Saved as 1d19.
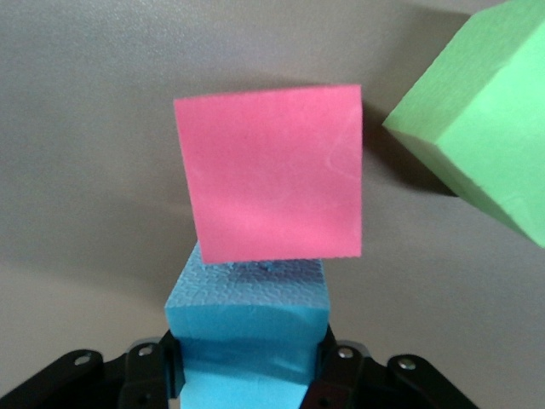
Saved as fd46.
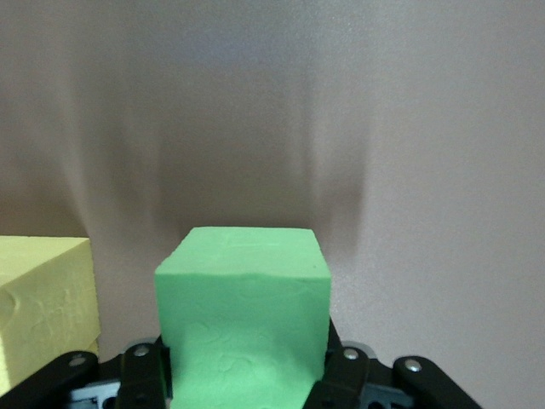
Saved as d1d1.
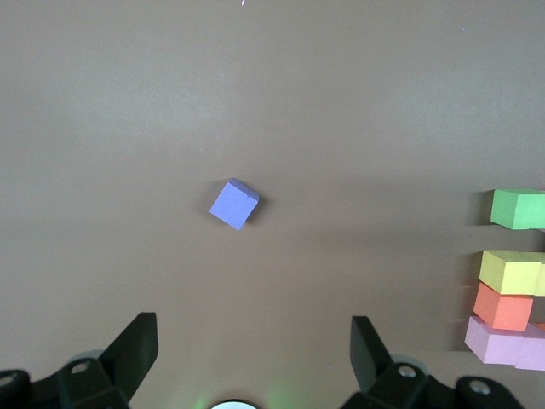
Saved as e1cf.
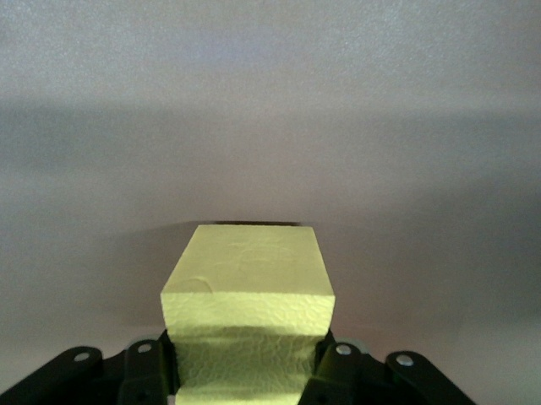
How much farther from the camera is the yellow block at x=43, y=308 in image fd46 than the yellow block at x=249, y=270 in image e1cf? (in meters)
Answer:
0.021 metres
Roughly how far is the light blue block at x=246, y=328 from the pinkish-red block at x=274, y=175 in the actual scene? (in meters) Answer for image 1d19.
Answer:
Approx. 0.057 metres
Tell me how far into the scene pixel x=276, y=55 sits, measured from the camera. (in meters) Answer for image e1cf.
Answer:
Approx. 0.150 metres
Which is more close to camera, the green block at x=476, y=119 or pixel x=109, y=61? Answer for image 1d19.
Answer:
The green block at x=476, y=119
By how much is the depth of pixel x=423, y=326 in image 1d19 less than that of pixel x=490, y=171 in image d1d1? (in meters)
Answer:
0.382 metres
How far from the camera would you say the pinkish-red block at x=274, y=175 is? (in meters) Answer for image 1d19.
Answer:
Approx. 0.111 metres
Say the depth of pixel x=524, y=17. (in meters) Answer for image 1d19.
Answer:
Approx. 0.104 metres
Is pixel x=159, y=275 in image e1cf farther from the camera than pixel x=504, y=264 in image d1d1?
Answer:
No
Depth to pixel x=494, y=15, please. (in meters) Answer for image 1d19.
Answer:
Approx. 0.125 metres
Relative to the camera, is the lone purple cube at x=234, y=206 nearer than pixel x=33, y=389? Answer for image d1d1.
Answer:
No
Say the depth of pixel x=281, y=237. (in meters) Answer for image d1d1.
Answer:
Approx. 0.613 metres
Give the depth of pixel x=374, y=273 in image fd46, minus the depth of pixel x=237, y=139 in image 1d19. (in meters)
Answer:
0.072 metres
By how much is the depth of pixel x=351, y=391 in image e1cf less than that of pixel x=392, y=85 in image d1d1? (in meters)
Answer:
0.468 metres
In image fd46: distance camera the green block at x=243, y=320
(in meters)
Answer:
Approx. 0.110 metres
